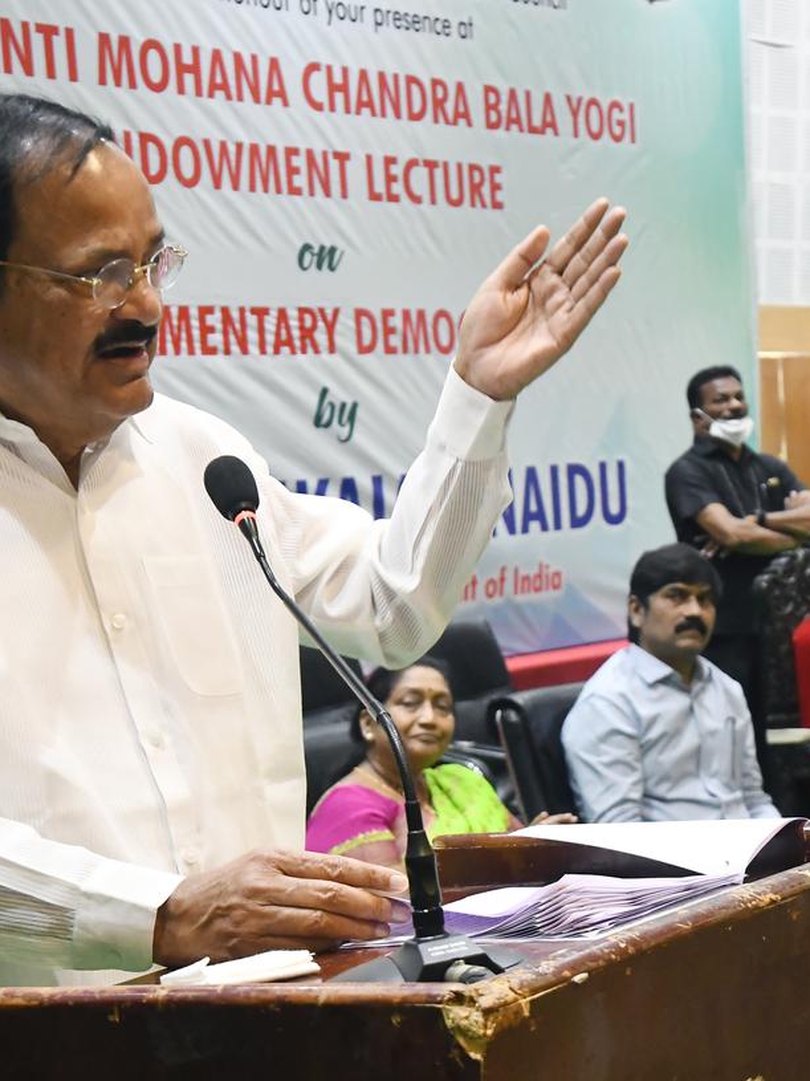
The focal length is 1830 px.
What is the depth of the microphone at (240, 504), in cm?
114.4
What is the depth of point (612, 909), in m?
1.168
